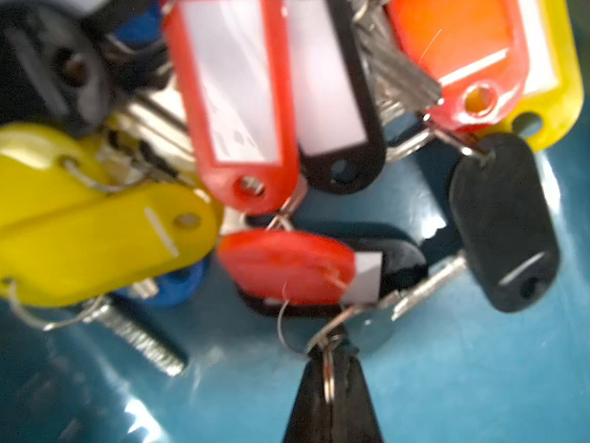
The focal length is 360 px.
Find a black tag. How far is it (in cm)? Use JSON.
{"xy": [498, 202], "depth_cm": 7.6}
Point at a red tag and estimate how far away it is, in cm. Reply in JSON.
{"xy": [224, 24], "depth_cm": 5.8}
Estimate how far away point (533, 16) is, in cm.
6.6
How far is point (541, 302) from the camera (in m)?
0.096
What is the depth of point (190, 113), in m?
0.064
